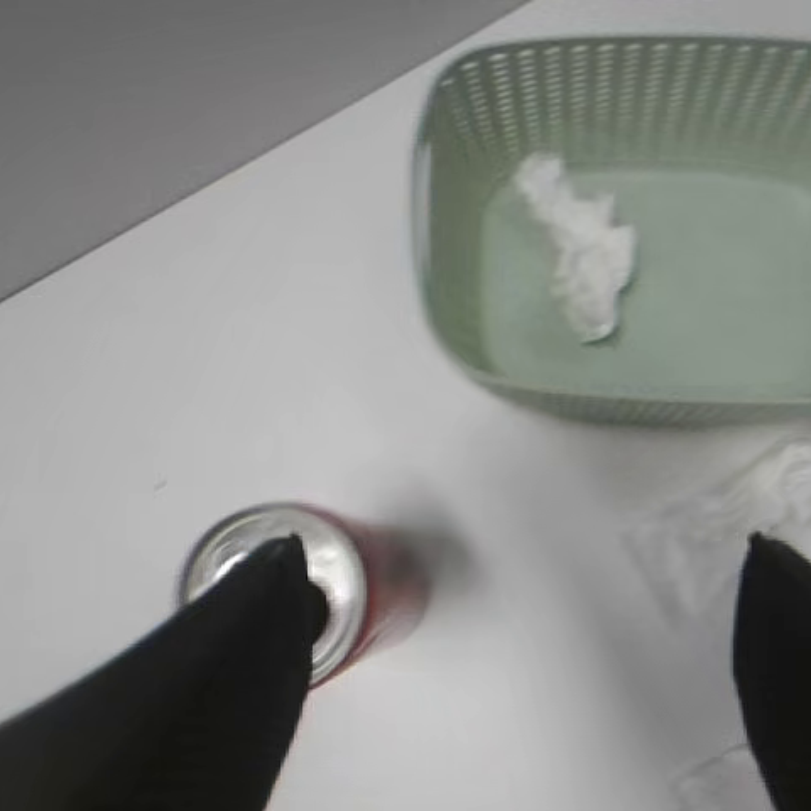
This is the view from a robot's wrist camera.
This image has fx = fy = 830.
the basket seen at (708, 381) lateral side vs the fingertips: right
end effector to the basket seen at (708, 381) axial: 10.8 inches
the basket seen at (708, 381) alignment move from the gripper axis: right 3.6 inches and down 2.6 inches
